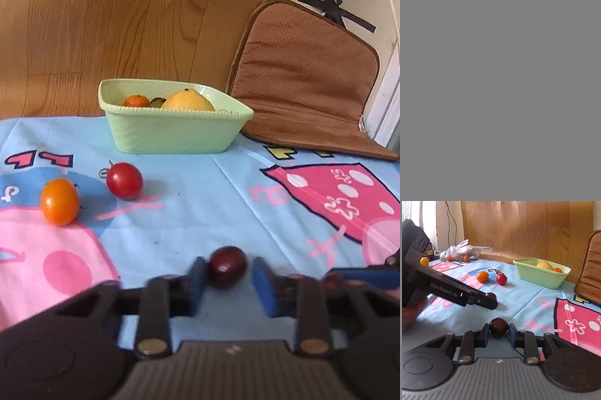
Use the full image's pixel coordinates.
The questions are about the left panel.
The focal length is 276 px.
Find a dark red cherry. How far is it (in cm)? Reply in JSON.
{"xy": [227, 266], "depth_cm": 15.0}
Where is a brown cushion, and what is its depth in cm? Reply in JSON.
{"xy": [304, 72], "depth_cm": 47.2}
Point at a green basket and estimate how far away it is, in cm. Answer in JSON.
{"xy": [171, 131], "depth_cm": 26.4}
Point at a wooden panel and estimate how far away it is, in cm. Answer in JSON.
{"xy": [79, 21], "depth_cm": 27.6}
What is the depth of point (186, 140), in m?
0.28
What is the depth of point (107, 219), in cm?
18.2
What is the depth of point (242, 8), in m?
0.36
